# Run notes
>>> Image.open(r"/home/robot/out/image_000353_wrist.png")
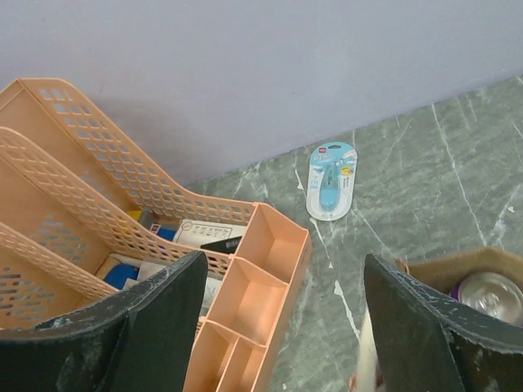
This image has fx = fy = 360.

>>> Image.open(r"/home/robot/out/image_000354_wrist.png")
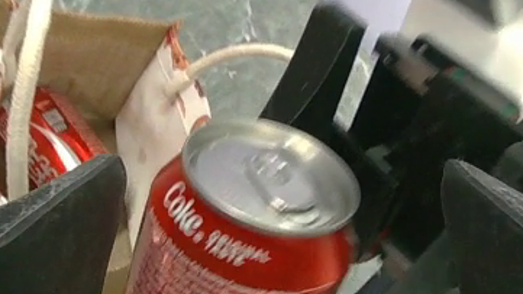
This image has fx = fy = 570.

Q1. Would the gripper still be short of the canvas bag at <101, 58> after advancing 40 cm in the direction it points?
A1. no

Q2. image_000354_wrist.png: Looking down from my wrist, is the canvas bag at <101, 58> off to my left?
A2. yes

